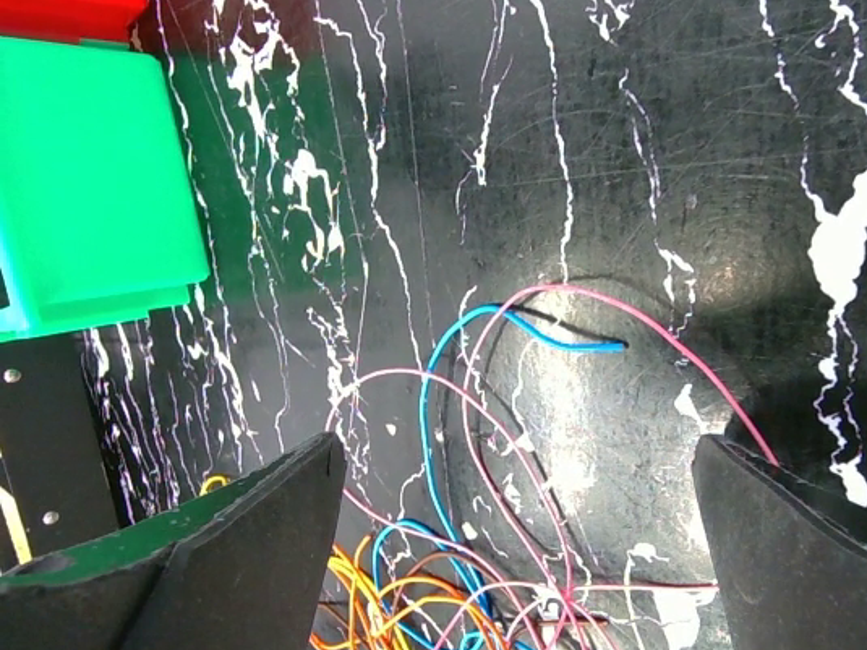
Would a gripper nudging the green bin @ [102, 247] straight to the image's vertical midline push it right or left? Format: JSON
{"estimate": "right"}

Scanning this image right to left, as in Arabic, would you reach the red plastic bin @ [49, 4] before or after the centre? Format: JSON
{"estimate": "after"}

